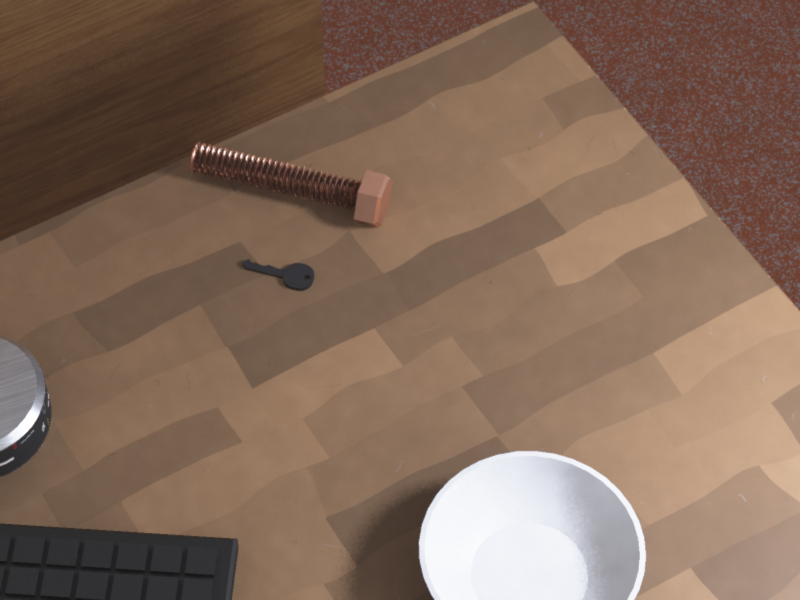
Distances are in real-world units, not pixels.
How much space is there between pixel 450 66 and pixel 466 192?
10.5 centimetres

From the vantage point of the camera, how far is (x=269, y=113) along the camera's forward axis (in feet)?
6.12

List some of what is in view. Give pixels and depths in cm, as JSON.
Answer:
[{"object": "key", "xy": [288, 274], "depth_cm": 124.2}]

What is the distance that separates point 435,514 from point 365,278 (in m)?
0.19

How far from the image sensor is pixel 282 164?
1269 millimetres

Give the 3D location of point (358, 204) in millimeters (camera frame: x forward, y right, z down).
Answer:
(1246, -25, -58)

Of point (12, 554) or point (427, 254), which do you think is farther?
point (427, 254)

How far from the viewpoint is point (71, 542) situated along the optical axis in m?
1.12

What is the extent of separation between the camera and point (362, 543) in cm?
114.2

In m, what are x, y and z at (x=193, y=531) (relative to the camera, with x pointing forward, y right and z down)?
(1.146, -0.115, 0.129)

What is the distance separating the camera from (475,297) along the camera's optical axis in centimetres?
123.7

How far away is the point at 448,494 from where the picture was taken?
1124 mm

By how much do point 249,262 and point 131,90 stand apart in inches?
20.99

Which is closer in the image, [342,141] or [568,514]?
[568,514]

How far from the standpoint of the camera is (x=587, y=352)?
3.985ft

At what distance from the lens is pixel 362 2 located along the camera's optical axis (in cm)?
256.0

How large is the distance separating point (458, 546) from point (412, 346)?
141 millimetres
